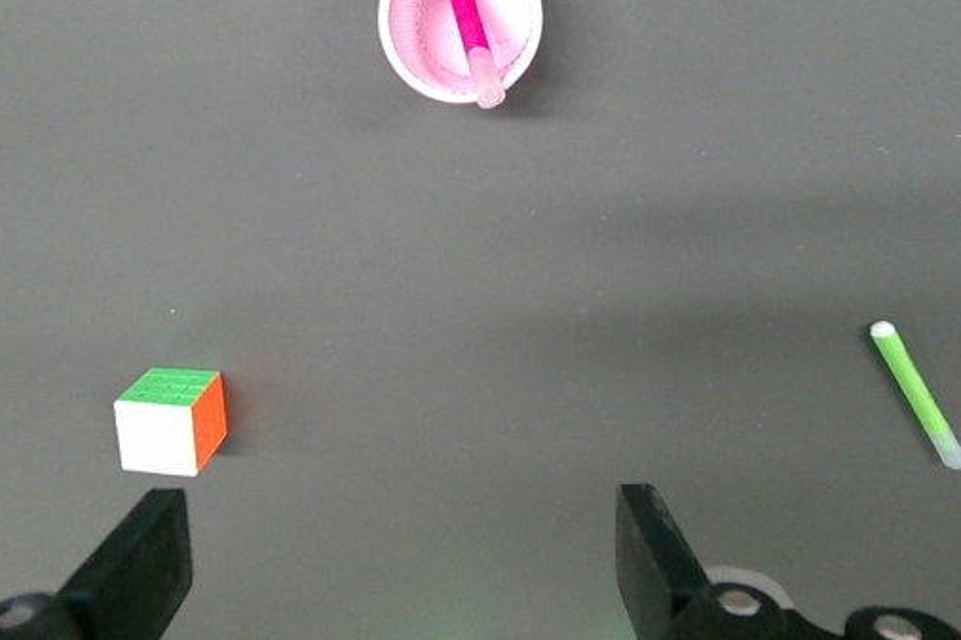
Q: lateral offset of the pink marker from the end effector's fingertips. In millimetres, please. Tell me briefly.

Should be 29 millimetres right.

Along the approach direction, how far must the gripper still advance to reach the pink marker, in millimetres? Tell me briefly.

Approximately 249 millimetres.

